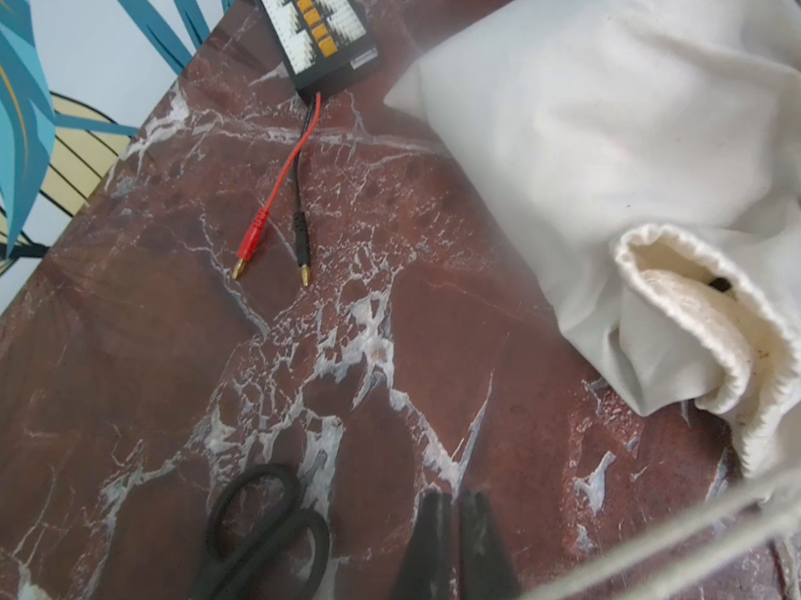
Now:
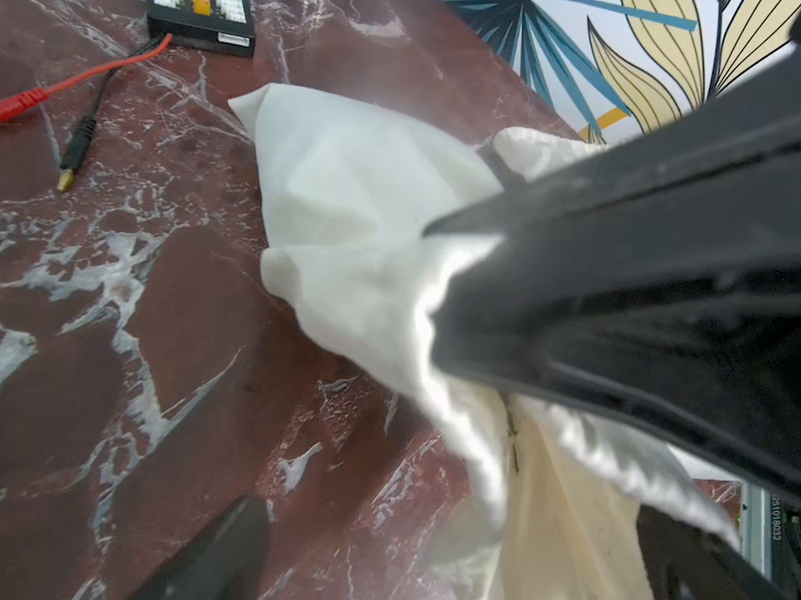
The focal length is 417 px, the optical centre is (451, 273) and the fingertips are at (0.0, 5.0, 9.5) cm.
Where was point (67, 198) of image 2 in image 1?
[313, 289]
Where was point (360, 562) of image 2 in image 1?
[712, 583]
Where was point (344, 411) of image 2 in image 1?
[624, 407]
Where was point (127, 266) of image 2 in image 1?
[374, 329]
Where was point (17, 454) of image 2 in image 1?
[366, 518]
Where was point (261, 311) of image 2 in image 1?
[495, 325]
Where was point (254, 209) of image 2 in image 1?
[449, 220]
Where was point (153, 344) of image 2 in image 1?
[420, 394]
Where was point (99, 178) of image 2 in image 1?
[325, 259]
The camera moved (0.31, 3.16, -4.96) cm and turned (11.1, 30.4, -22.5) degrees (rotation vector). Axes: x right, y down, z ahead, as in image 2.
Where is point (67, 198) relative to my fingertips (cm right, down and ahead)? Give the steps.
Match in image 1: (313, 289)
Lens distortion: small
Without the rotation = (313, 289) rotated by (-11.1, -30.4, 22.5) degrees = (-35, 259)
Disparity in x = -35 - 67 = -102 px
Pixels from centre = -35 - 451 = -486 px
Depth = (focal length · move right - pixels from centre · move ahead) / disparity = (417 · 0.31 - (-486) · (-4.96)) / (-102) = (129.27 - 2410.56) / (-102) = -2281.29 / (-102) = 22.4 cm
Right of the camera ≈ -20.7 cm
Down from the camera ≈ -3.8 cm
From the fingertips = (right, down, depth) - fingertips = (-20.7, -3.8, 22.4) - (0.0, 5.0, 9.5) = (-20.7, -8.8, 12.9) cm
Between the fingers? no
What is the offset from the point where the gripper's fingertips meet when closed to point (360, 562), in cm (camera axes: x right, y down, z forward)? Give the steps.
Match in image 1: (712, 583)
Lens distortion: small
Without the rotation = (712, 583) rotated by (-11.1, -30.4, 22.5) degrees = (332, 730)
Disparity in y = 730 - 562 = 168 px
Pixels from centre = 730 - 273 = 457 px
Depth = (focal length · move down - pixels from centre · move ahead) / disparity = (417 · 3.16 - 457 · (-4.96)) / 168 = (1317.72 - (-2266.72)) / 168 = 3584.44 / 168 = 21.3 cm
Right of the camera ≈ -4.7 cm
Down from the camera ≈ 13.8 cm
From the fingertips = (right, down, depth) - fingertips = (-4.7, 13.8, 21.3) - (0.0, 5.0, 9.5) = (-4.7, 8.8, 11.8) cm
Between the fingers? no
